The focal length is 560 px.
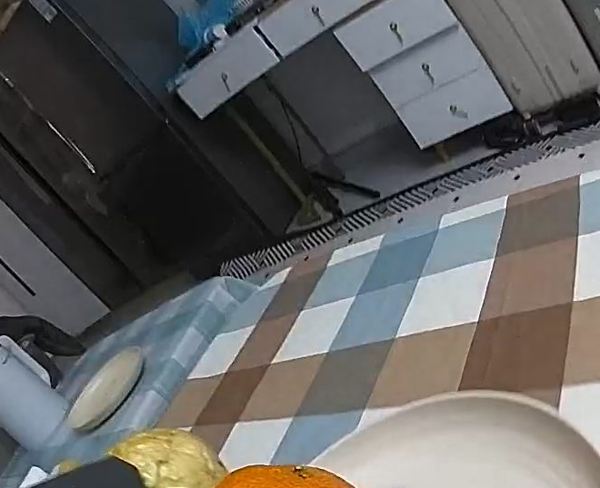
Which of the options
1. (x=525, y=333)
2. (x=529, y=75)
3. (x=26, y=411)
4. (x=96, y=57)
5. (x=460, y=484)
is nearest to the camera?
(x=460, y=484)

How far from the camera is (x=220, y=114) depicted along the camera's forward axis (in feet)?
7.405

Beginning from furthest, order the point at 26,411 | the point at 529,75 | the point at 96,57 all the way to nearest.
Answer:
the point at 96,57, the point at 529,75, the point at 26,411

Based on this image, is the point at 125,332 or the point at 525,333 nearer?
the point at 525,333

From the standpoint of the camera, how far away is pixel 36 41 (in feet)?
6.778

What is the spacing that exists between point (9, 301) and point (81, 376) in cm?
256.8

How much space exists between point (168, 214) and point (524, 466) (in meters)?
2.380

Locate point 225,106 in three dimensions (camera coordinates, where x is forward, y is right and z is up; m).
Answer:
(2.249, -0.300, 0.575)

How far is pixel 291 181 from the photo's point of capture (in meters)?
2.399

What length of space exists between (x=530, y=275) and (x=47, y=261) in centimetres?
319.3

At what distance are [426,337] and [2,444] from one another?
1.238 m

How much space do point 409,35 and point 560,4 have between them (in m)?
0.474

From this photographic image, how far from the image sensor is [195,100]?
206.7cm

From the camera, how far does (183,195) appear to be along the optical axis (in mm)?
2380

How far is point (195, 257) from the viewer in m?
2.613

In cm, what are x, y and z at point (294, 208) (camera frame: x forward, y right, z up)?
(238.5, -2.4, 15.2)

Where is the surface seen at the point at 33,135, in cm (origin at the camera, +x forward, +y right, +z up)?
(249.2, -128.1, 58.7)

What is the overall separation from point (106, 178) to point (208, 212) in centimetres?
53.8

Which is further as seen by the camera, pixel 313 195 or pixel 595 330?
pixel 313 195

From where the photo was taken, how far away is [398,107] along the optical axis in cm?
181.4

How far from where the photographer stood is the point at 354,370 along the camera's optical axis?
391 millimetres

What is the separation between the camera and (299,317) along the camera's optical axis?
1.703 feet

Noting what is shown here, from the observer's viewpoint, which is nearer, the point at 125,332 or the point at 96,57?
the point at 125,332
